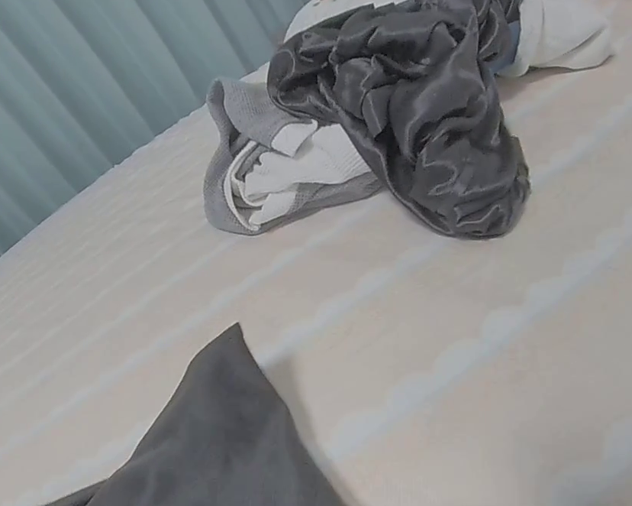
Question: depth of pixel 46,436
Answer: 24.0 cm.

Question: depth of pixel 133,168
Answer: 87.4 cm.

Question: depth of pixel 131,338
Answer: 30.3 cm.

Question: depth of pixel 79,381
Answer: 28.3 cm.

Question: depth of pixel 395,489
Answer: 14.7 cm.

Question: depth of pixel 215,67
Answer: 138.7 cm.

